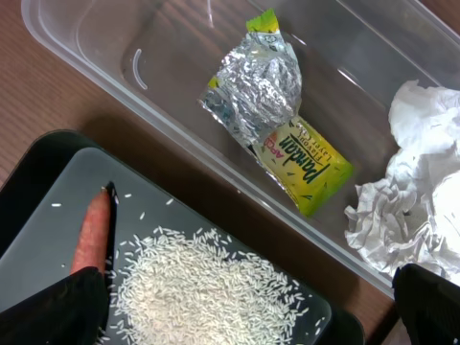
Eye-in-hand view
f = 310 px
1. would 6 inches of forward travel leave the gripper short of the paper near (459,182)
no
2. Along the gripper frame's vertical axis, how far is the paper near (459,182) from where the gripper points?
Go 2.4 centimetres down.
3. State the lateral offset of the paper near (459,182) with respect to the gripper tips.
Probably 14.2 centimetres to the right.
